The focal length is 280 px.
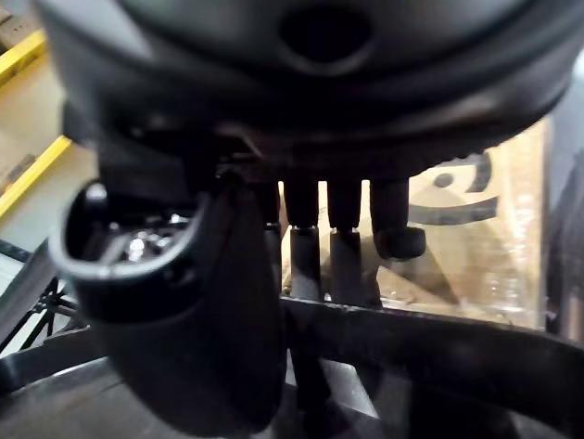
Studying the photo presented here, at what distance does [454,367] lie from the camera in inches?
3.06

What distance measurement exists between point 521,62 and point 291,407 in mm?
109

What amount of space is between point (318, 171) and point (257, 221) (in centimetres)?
1.8

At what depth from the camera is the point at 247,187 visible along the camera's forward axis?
62 mm

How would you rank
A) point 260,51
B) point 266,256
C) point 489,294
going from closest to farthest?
1. point 260,51
2. point 266,256
3. point 489,294

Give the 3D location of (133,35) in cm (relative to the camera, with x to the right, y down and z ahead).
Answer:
(-2.4, -2.8, 4.3)

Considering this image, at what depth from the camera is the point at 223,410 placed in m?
0.065

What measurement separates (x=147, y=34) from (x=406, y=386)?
0.362ft

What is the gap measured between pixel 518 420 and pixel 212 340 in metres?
0.088

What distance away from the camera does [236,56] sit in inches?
1.74

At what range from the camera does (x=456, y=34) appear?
0.137 feet

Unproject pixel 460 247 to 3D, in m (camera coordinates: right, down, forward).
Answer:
(0.083, 0.014, 0.137)

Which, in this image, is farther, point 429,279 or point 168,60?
point 429,279

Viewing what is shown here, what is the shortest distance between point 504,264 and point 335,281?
8.3 centimetres

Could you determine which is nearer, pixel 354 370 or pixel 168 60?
pixel 168 60

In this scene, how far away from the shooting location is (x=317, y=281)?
11.9 cm

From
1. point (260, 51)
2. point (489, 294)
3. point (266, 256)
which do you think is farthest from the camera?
point (489, 294)

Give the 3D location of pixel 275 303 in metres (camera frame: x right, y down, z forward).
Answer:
(-0.004, 0.022, 0.073)

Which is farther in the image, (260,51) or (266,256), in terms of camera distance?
(266,256)

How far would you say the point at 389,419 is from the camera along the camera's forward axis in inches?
3.42

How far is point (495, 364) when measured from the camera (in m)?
0.073

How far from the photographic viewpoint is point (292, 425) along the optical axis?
91mm
